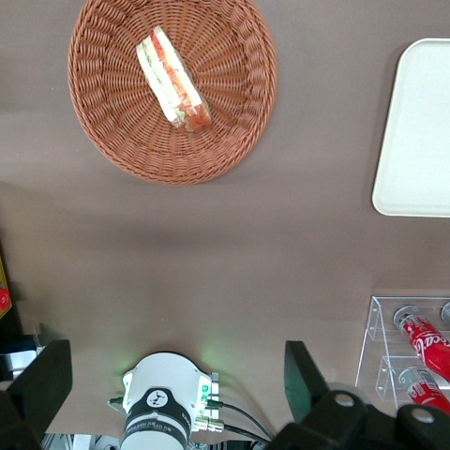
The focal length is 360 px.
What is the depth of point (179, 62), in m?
0.469
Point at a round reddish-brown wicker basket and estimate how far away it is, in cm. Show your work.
Location: (220, 37)
Edges: (71, 92), (275, 92)
Size in pixels = 275 - 71 = 204 px
Actual size ≈ 28.7 cm
Depth = focal length · actual size / size in pixels = 360 · 28.7 / 204 = 50.6 cm
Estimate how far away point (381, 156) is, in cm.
57.7
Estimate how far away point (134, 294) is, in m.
0.701
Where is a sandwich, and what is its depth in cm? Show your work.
Location: (185, 108)
Edges: (154, 92), (188, 73)
Size in pixels = √((188 - 154)² + (92 - 73)²) = 39 px
Actual size ≈ 5.1 cm
Depth = focal length · actual size / size in pixels = 360 · 5.1 / 39 = 47.1 cm
